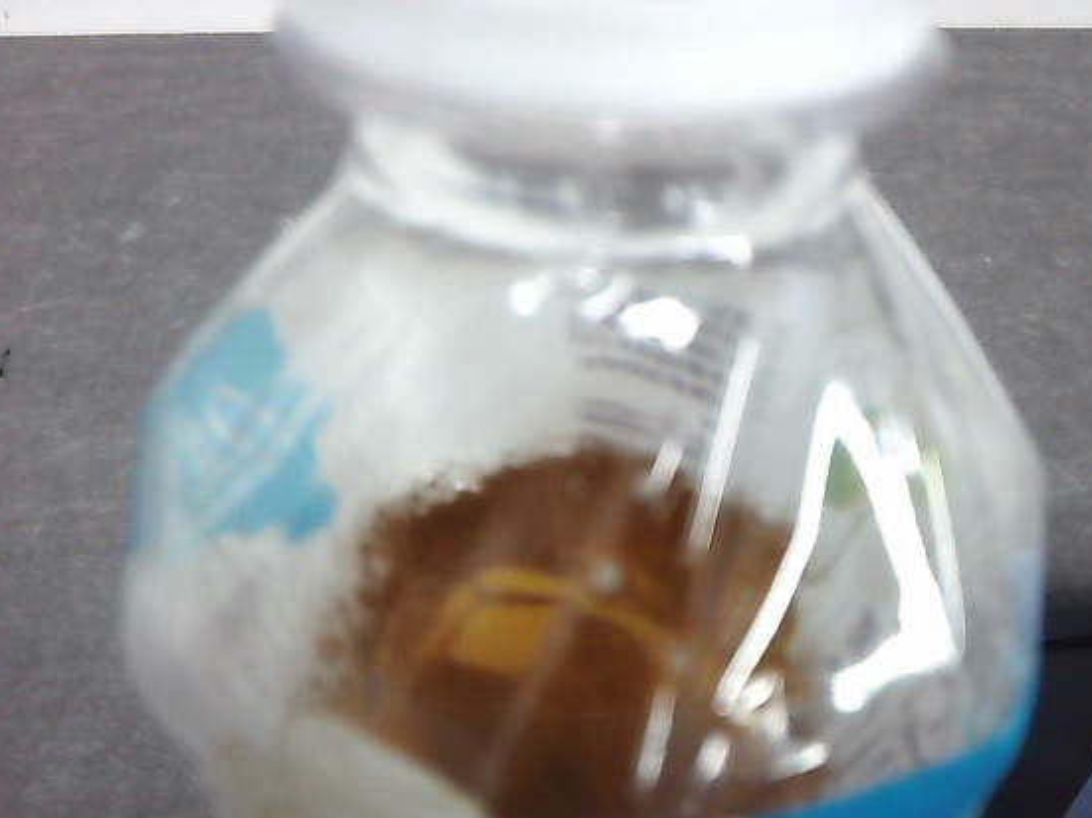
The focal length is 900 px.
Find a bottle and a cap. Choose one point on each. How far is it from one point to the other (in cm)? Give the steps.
Bottle: at (585, 565), depth ~ 27.7 cm
Cap: at (811, 68), depth ~ 53.7 cm
Difference in the image plane ~ 30.4 cm
Depth difference = 53.7 - 27.7 = 26.0 cm
Straight-line distance = sqrt(difference in the image plane**2 + depth difference**2) = sqrt(30.4**2 + 26.0**2) = 40.0 cm
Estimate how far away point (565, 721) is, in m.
0.203
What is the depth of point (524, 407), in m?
0.332
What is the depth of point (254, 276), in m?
0.373
